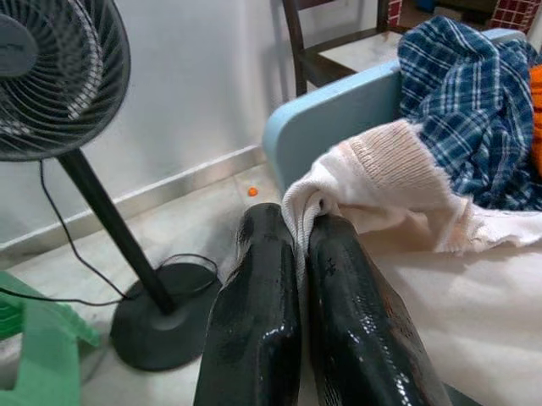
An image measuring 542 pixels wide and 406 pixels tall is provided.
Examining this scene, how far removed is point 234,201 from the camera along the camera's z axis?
112.4 cm

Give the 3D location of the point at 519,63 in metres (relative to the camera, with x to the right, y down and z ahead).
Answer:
(0.209, -0.120, 0.282)

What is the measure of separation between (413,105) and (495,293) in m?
0.287

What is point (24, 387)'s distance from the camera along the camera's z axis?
54.2cm

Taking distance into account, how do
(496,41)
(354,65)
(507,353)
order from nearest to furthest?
1. (507,353)
2. (496,41)
3. (354,65)

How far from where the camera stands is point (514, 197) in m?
0.257

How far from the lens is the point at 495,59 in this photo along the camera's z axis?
284 mm

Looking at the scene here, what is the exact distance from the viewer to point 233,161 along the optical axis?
3.879 ft

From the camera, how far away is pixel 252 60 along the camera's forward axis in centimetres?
103.5

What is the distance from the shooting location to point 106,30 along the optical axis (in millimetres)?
406

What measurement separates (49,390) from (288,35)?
1058 millimetres

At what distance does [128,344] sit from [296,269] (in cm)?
89.8

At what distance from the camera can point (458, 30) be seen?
321 millimetres

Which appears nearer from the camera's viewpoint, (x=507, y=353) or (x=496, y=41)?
(x=507, y=353)

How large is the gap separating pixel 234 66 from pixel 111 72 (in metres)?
0.653

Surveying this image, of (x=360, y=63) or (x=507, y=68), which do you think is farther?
(x=360, y=63)

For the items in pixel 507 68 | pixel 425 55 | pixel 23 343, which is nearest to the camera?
pixel 507 68

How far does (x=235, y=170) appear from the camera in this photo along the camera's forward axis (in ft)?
3.958

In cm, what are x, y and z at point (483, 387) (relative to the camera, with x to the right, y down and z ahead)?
(6.5, 5.6, 10.3)

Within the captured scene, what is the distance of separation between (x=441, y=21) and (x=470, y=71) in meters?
0.075

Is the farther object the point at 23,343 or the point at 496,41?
the point at 23,343

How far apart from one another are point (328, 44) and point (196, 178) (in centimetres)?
59.4

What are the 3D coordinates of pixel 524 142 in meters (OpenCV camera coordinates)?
(0.185, -0.046, 0.245)
